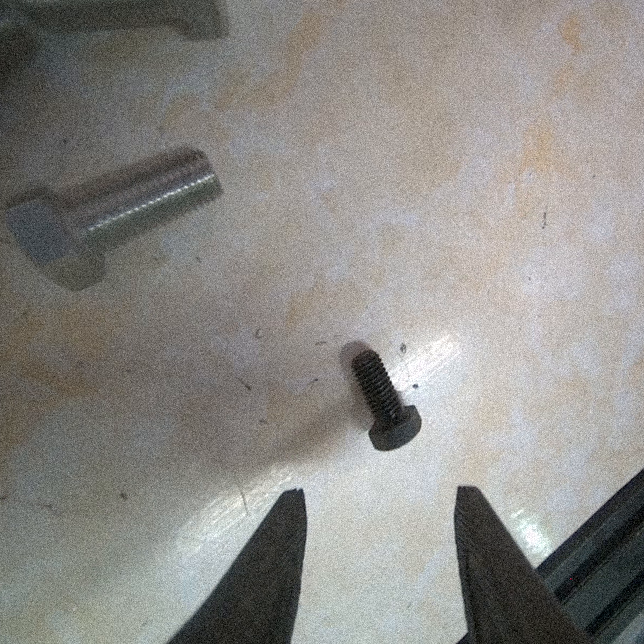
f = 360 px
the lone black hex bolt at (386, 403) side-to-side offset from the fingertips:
Right: 0.5 centimeters.
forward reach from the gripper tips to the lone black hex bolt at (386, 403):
4.1 centimeters.
